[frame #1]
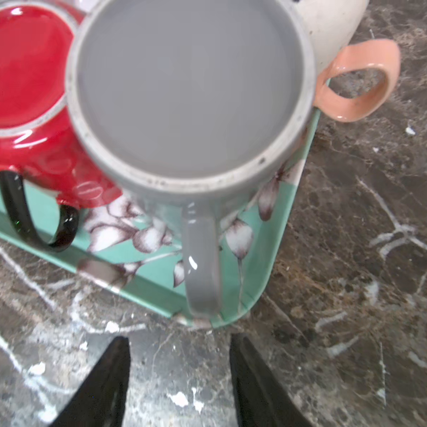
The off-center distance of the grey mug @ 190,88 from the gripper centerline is 0.004 metres to the right.
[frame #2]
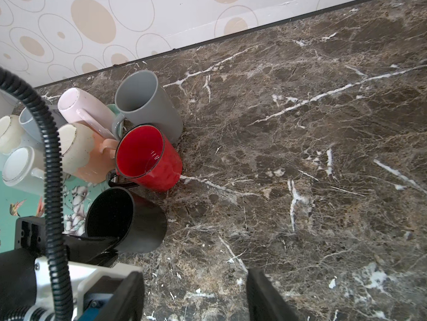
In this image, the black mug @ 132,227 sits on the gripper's left.
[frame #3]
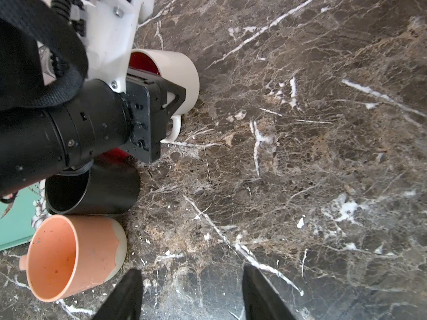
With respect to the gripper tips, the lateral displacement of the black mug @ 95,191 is 0.115 metres to the left.
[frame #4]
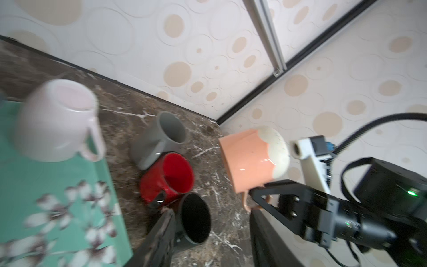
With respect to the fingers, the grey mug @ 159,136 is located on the left.
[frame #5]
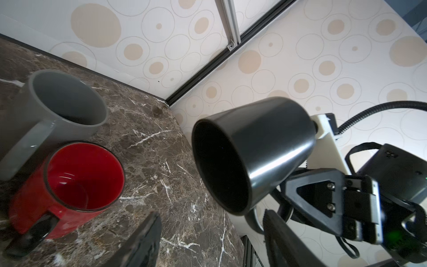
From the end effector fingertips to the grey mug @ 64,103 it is 0.258 metres.
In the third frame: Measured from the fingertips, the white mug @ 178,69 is 0.227 metres away.
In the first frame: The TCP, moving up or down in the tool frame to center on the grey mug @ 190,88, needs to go 0.086 metres up.
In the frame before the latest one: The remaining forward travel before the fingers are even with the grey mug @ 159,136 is 0.201 metres.
